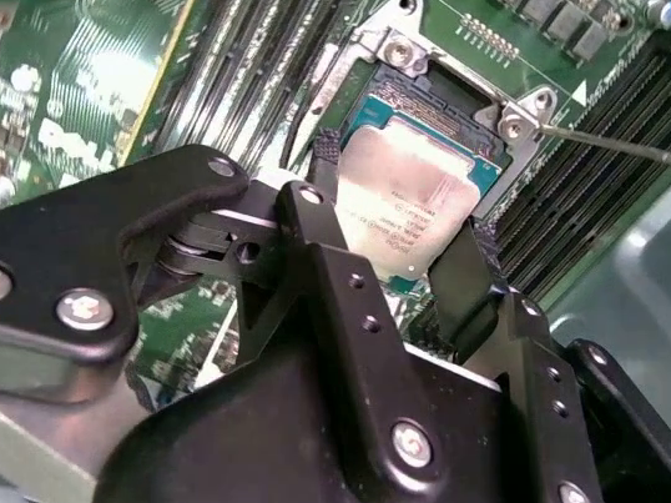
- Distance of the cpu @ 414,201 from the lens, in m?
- Roughly 0.145 meters.
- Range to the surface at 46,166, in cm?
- Roughly 17.8 centimeters.
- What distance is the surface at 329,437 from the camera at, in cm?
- Roughly 6.6 centimeters.
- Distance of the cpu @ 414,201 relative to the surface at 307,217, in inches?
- Roughly 2.0 inches.
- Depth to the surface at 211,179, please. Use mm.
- Roughly 101 millimeters.
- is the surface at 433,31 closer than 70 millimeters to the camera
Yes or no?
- No.
